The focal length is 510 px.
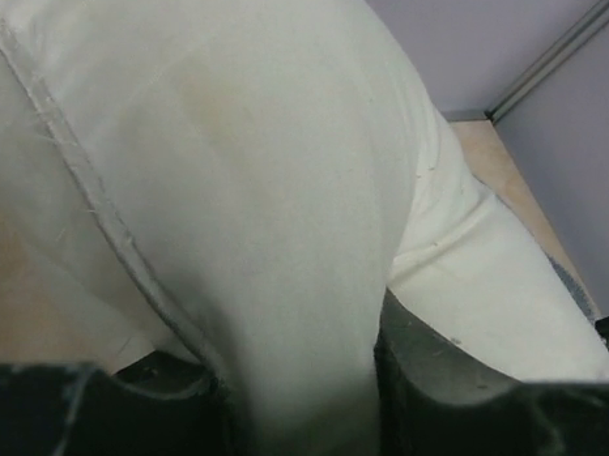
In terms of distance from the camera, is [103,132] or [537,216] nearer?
[103,132]

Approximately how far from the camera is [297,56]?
0.093 metres

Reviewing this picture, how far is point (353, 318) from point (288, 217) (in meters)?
0.021

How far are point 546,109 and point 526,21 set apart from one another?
8.44 inches

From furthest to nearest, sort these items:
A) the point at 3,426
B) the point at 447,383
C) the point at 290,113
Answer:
1. the point at 290,113
2. the point at 447,383
3. the point at 3,426

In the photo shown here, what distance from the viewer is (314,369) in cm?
8.6

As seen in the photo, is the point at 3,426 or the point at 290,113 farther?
the point at 290,113

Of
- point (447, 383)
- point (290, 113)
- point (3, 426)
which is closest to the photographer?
point (3, 426)

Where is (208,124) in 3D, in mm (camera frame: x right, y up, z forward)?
(-17, 18, 89)

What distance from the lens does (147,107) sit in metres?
0.091

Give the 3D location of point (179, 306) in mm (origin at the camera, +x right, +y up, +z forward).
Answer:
(-23, -14, 91)

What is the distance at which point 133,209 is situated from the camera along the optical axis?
0.092 metres

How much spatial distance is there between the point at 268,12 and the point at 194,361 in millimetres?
64

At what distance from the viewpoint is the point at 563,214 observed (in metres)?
0.949

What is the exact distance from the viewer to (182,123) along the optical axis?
0.293ft

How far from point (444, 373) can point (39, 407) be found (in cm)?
5.7

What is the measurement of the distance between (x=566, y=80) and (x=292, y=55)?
38.27 inches

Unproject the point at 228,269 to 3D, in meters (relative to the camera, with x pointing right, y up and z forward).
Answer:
(-0.014, -0.007, 0.087)

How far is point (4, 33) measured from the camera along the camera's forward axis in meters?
0.094

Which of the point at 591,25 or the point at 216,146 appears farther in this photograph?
the point at 591,25

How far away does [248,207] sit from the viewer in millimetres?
87

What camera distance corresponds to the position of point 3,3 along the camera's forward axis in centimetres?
9.4

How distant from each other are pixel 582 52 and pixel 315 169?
967 millimetres
